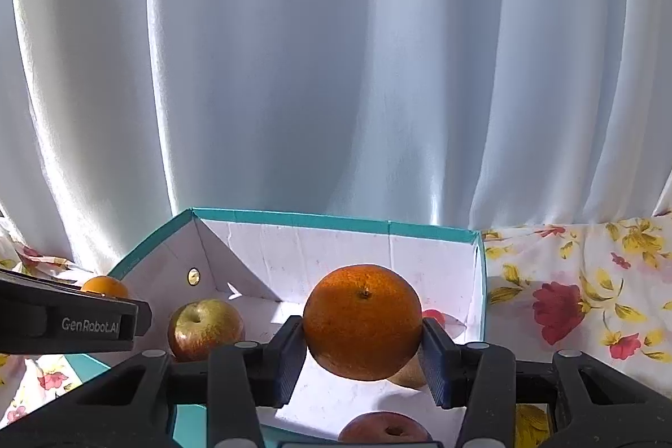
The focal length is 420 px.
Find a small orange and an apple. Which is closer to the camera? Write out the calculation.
Small orange: at (362, 322), depth: about 12.1 cm
Apple: at (199, 327), depth: about 32.8 cm
Comparison: 12.1 < 32.8
Closer: small orange
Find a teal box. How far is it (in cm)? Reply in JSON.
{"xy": [258, 261], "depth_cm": 41.5}
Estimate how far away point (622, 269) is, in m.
0.427
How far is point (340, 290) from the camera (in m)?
0.127
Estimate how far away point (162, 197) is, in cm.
43.6
